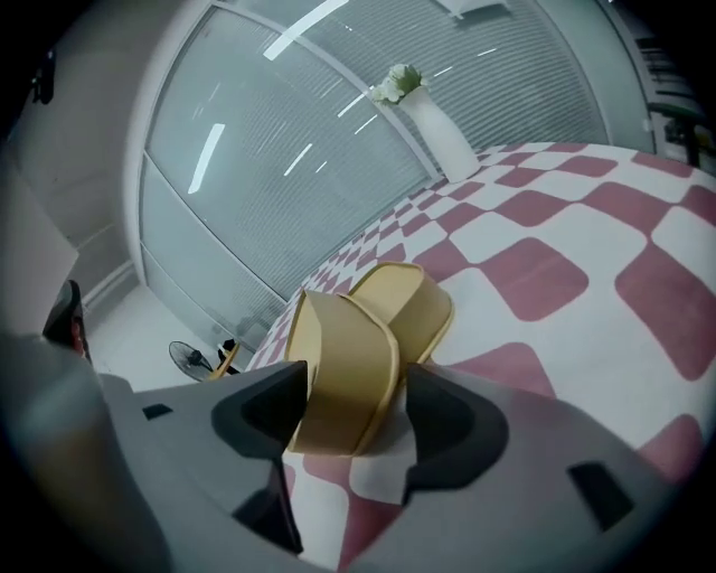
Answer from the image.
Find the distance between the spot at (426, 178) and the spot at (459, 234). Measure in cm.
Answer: 49.1 centimetres.
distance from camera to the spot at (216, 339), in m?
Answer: 1.776 metres.
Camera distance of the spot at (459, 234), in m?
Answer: 0.202 metres.
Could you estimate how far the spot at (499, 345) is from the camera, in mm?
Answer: 88 millimetres.
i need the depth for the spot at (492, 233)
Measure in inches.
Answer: 6.1 inches.
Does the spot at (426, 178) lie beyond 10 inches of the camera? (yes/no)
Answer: Yes.
